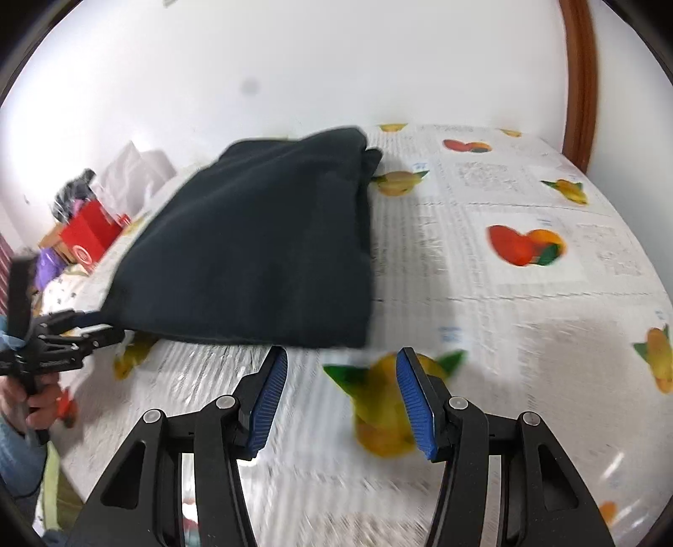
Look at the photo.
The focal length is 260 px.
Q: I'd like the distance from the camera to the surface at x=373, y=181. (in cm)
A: 29 centimeters
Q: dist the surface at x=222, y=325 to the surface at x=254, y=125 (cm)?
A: 51 centimeters
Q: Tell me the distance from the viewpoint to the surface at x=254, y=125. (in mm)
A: 471 millimeters
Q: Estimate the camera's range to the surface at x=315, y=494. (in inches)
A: 4 inches
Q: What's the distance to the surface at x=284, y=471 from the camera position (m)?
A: 0.11 meters
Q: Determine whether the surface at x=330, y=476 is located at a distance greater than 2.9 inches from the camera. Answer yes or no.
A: yes
